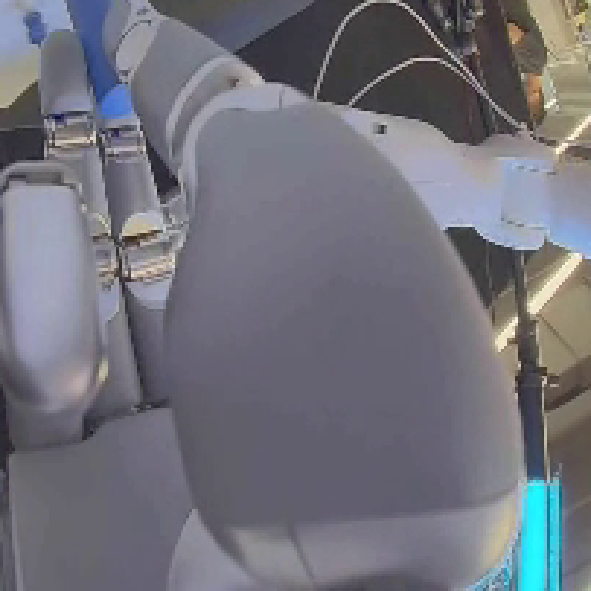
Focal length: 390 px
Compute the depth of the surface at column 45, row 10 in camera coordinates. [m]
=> roughly 0.207 meters
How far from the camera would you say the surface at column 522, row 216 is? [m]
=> roughly 0.440 meters
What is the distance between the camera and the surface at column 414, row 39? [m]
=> roughly 0.643 meters
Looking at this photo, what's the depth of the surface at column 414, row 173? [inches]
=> roughly 14.7 inches
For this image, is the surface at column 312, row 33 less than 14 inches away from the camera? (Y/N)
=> N
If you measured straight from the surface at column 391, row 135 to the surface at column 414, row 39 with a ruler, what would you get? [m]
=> roughly 0.401 meters
